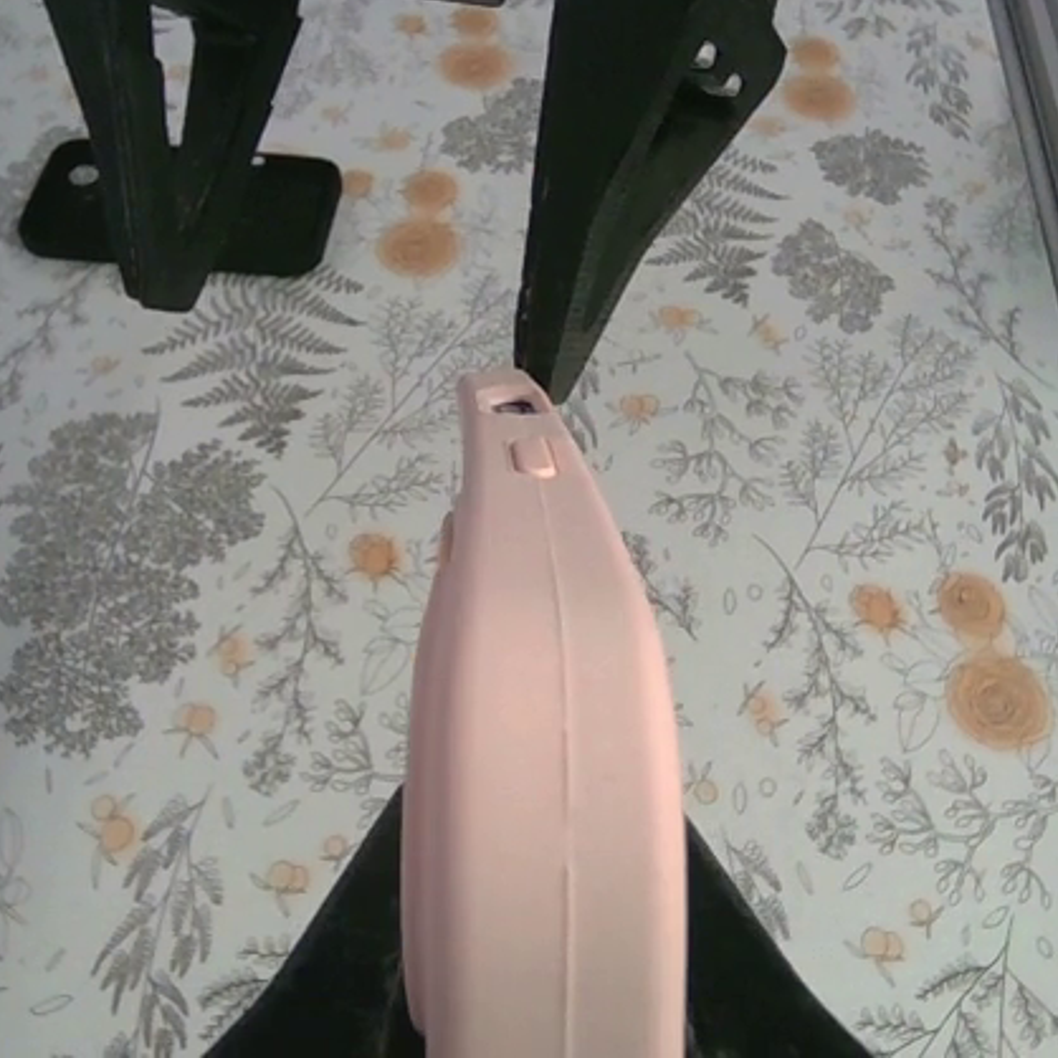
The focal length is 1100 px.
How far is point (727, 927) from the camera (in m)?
0.065
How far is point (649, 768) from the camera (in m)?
0.068
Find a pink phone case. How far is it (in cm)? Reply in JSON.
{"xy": [545, 917], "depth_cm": 6.3}
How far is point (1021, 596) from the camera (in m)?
0.445
